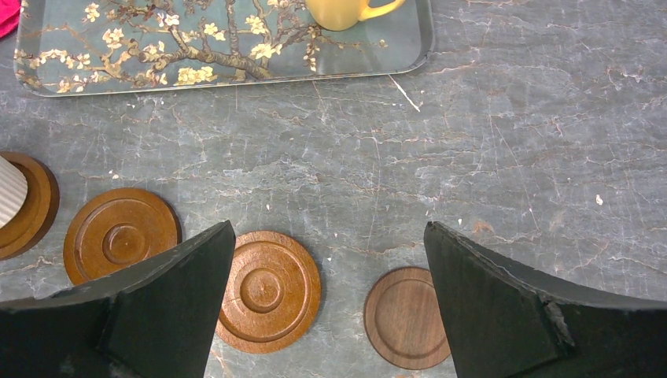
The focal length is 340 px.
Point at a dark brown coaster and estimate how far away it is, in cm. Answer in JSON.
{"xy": [274, 287], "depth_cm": 31.5}
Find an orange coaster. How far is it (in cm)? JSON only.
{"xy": [123, 230], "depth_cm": 32.9}
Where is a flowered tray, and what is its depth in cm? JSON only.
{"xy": [107, 46], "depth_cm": 37.3}
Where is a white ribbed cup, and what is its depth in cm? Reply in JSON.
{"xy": [17, 197], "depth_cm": 32.0}
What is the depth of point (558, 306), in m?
0.063
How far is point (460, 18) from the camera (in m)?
0.384
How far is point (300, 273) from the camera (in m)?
0.313
